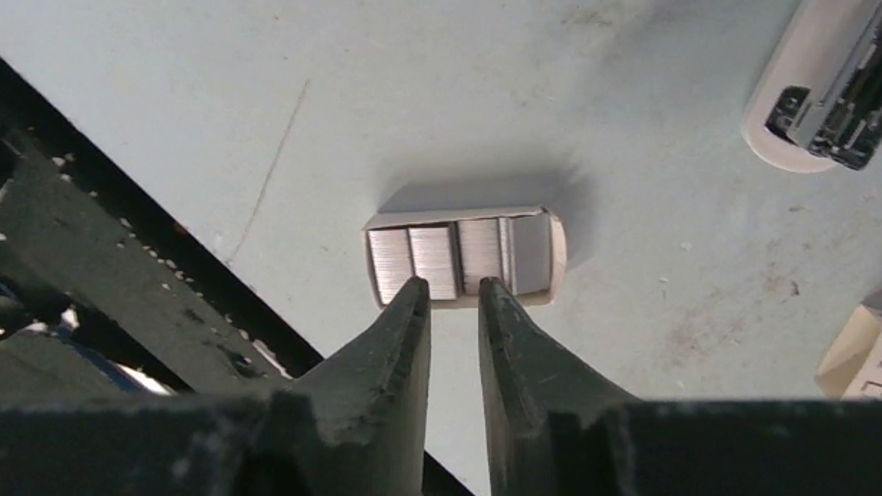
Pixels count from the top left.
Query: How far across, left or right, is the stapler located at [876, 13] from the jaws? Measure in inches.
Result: right: 3.7
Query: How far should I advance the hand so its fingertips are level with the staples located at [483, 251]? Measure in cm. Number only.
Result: 2.9
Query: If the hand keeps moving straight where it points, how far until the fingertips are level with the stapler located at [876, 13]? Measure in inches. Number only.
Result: 1.5
